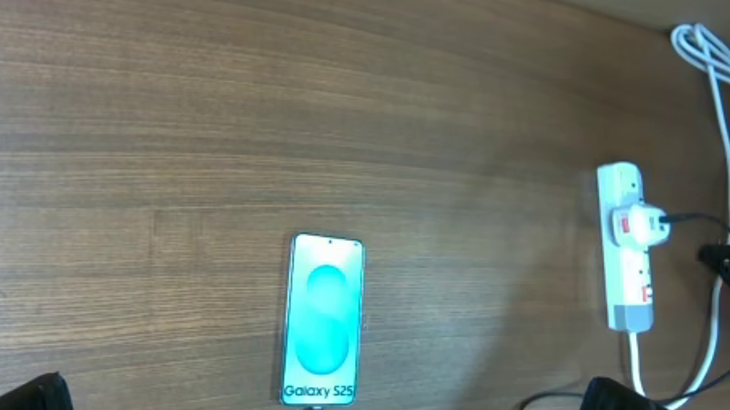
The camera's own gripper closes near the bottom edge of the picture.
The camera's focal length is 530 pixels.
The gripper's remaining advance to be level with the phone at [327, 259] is 33 centimetres.
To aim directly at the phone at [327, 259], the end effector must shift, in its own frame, down.
